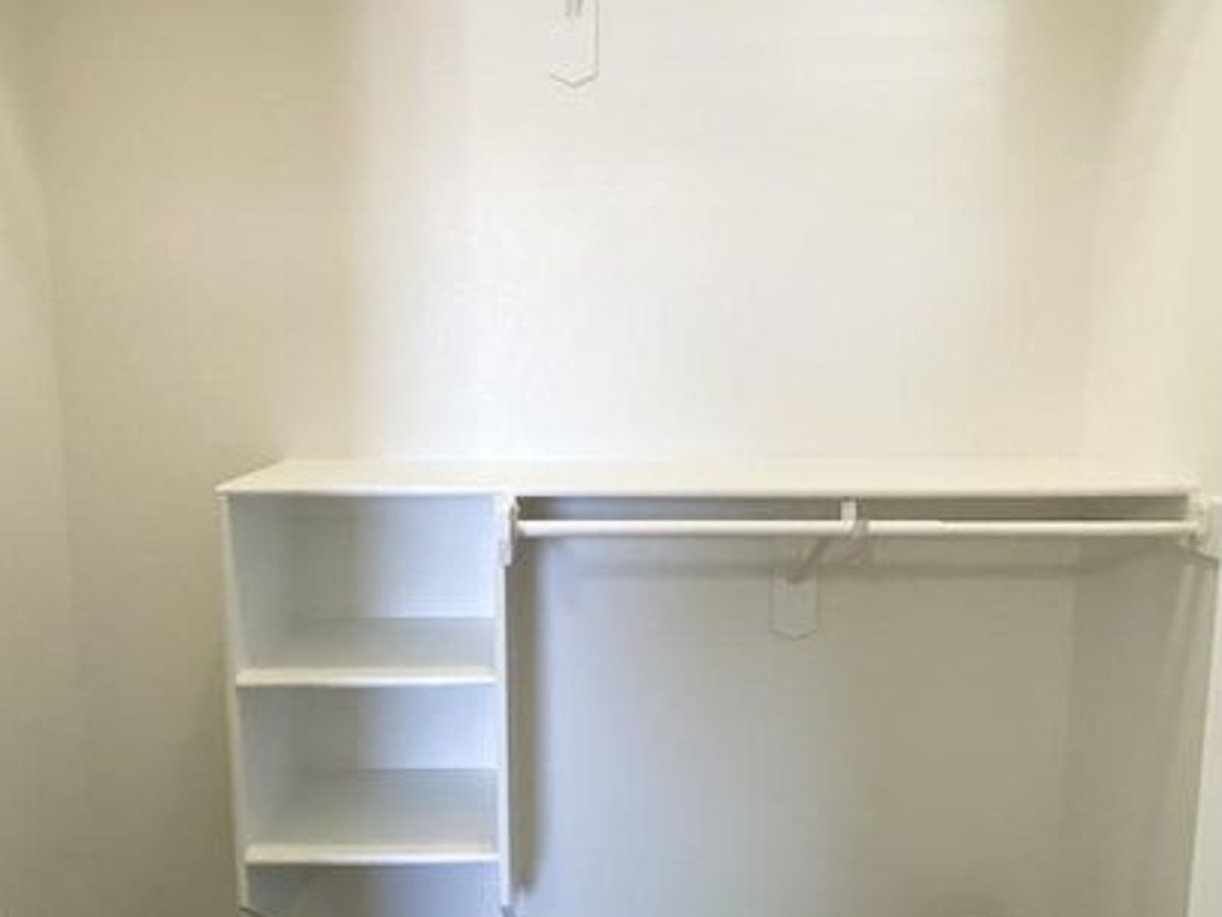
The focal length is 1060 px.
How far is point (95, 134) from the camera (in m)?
1.683
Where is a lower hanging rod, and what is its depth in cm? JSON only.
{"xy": [854, 531], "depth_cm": 153.2}
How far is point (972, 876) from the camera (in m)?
1.835
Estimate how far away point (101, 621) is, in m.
1.766
